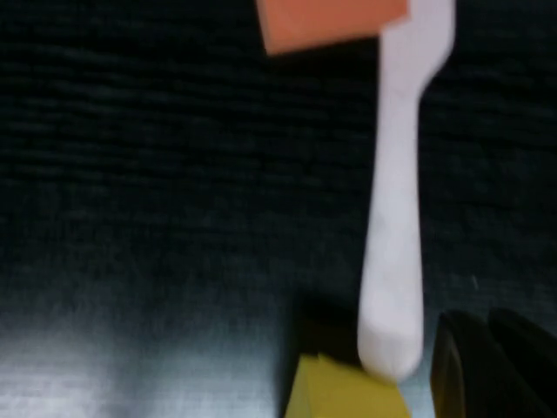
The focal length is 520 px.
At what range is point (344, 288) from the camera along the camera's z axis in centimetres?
18.6

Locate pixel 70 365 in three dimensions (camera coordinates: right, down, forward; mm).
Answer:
(-70, 51, 181)

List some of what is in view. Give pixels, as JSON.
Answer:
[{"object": "pale pink knife", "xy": [392, 226]}]

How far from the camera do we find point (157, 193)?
0.577 feet

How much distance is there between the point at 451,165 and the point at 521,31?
0.050m

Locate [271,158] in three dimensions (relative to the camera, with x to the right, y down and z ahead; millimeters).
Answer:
(-1, -20, 178)

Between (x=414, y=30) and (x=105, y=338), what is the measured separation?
14.6 cm

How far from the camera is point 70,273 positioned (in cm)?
17.7

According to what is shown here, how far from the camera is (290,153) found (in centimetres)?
17.8

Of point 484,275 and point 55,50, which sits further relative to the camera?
point 484,275

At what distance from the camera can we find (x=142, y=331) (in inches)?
7.16

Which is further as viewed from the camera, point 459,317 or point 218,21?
point 218,21

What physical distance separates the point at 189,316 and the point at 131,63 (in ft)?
0.283

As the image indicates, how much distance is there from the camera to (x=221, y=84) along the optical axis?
0.172 meters

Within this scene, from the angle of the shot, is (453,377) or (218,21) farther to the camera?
(218,21)

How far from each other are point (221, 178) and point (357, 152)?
1.86 inches

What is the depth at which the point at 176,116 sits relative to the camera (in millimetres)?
173

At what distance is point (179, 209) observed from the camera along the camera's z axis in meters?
0.177
